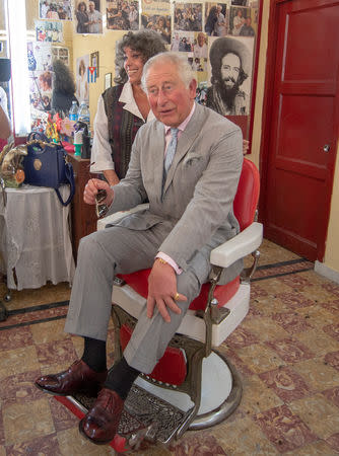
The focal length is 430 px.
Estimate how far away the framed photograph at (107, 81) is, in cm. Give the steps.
Edge pixels: (107, 72), (107, 89)
True size ≈ 11.8 cm
Size in the image = 89 - 72 = 17 px
Depth = focal length * true size / size in the image = 430 * 11.8 / 17 = 298.5 cm
